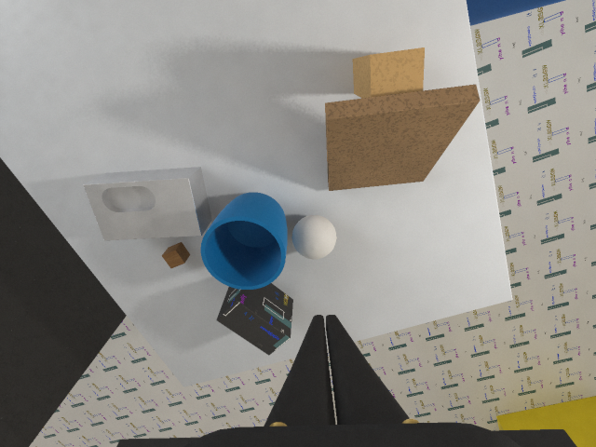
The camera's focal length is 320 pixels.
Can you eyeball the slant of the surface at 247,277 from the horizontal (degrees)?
89 degrees
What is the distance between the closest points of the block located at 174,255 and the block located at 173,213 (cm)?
3.1 cm
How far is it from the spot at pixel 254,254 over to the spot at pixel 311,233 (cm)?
9.4 cm
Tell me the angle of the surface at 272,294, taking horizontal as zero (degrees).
90 degrees
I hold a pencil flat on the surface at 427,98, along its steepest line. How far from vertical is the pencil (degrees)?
49 degrees
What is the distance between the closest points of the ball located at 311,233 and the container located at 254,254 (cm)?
0.7 cm
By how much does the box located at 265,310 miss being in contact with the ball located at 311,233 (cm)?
8.2 cm
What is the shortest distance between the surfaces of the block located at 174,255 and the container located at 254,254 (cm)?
6.7 cm
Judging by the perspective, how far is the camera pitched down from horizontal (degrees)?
64 degrees
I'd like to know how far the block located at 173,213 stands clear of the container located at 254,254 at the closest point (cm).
1.3 cm
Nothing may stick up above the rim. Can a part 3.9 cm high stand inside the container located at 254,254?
yep
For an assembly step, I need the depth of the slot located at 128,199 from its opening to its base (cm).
1.1 cm
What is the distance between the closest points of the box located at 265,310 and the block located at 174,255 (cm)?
7.2 cm
